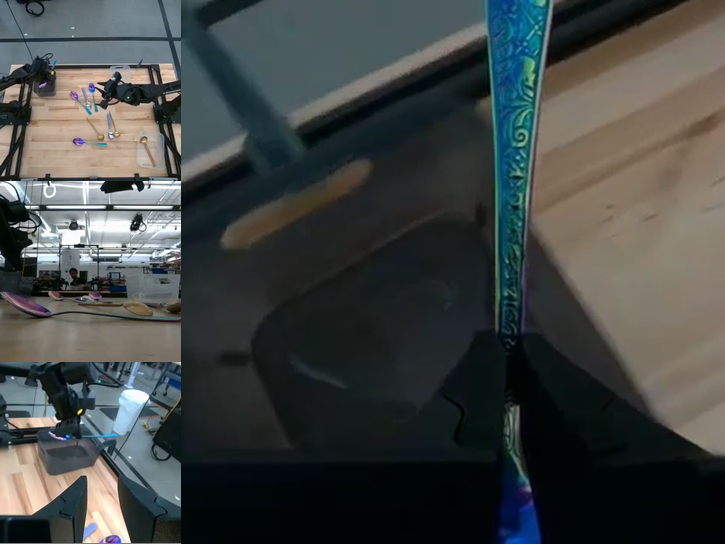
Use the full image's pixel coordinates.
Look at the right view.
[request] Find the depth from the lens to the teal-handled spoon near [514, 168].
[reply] Maybe 0.100 metres.
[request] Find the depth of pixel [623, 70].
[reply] Maybe 0.249 metres.
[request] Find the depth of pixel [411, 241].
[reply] Maybe 0.233 metres.
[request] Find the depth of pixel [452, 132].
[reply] Maybe 0.244 metres.
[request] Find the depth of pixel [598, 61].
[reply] Maybe 0.250 metres.
